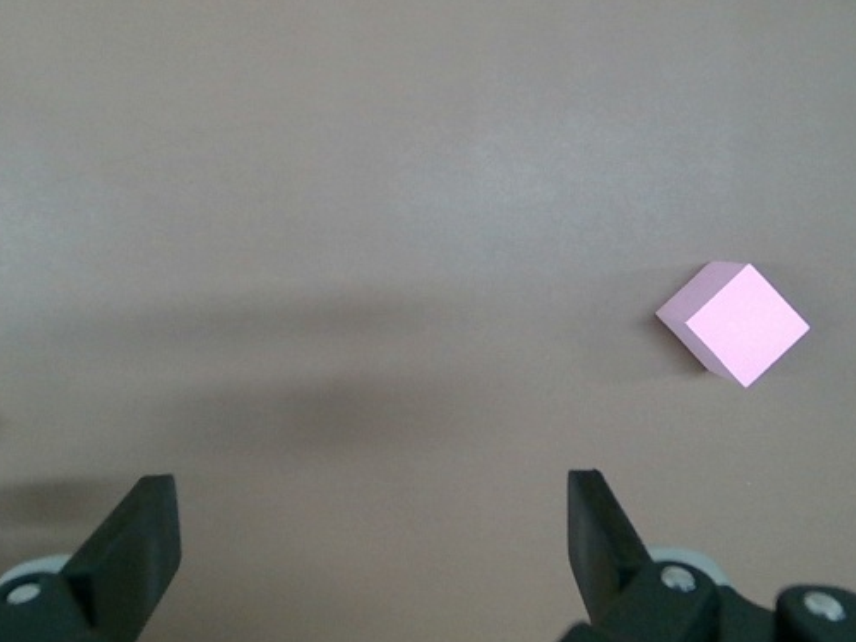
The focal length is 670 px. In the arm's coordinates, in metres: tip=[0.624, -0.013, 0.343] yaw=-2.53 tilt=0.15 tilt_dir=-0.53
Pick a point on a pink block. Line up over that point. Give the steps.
Pink block: at (728, 314)
Spot straight below the gripper: (428, 324)
Error right in the image ≈ 0.201 m
Error up in the image ≈ 0.011 m
Image right, in the arm's axes = (cos(yaw), sin(yaw)) = (cos(-2.53), sin(-2.53)) = (-0.819, -0.574)
Image up, in the arm's axes = (-sin(yaw), cos(yaw)) = (0.574, -0.819)
Move = error right · image right + error up · image up = 0.201 · (-0.819, -0.574) + 0.011 · (0.574, -0.819) = (-0.158, -0.124) m
New position = tip + move = (0.624, -0.013) + (-0.158, -0.124) = (0.466, -0.137) m
Distance to move = √((-0.158)² + (-0.124)²) = 0.201 m
Lined up before moving (within 0.02 m)? 0.201 ≥ 0.02, so no
